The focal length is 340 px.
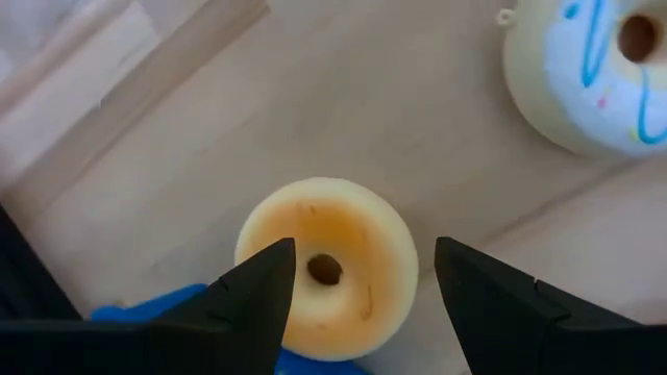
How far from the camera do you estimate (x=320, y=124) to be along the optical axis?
0.159 metres

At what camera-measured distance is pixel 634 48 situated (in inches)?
4.51

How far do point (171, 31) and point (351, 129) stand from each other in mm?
102

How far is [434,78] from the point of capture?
0.478 ft

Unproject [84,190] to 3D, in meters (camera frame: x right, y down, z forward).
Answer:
(-0.144, 0.000, 0.191)

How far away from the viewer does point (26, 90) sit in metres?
0.187

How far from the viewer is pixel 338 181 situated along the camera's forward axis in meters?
0.149

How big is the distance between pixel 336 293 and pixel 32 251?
0.198m

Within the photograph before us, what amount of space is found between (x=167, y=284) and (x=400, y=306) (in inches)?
5.30

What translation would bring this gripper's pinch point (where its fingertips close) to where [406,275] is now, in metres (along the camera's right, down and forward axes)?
(0.018, 0.015, 0.027)

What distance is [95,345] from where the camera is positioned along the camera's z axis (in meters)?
0.035

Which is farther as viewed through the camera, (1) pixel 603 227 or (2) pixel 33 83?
(2) pixel 33 83

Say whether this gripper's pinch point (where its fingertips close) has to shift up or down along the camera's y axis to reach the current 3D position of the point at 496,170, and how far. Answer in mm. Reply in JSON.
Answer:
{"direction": "up", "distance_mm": 28}

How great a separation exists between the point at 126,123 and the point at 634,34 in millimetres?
224

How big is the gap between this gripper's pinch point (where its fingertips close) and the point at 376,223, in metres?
0.027

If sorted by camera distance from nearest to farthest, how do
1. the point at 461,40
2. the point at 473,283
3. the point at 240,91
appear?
1. the point at 473,283
2. the point at 461,40
3. the point at 240,91

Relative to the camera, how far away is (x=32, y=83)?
0.186m

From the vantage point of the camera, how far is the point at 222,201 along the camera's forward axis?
0.576 ft

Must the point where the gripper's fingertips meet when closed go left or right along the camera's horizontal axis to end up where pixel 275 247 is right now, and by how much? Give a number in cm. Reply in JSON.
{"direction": "left", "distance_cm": 2.7}

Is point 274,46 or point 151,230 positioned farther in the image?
point 151,230

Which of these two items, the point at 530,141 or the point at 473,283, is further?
the point at 530,141

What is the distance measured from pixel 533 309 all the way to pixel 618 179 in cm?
11.5

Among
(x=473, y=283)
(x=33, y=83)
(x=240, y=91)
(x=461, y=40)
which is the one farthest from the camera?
(x=33, y=83)

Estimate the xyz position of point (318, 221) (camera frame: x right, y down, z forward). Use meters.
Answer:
(-0.007, 0.013, 0.137)

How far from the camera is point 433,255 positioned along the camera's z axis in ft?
0.522

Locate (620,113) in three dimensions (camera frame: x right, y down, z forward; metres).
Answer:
(0.093, -0.025, 0.110)

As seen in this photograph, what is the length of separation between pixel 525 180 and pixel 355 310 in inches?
3.62
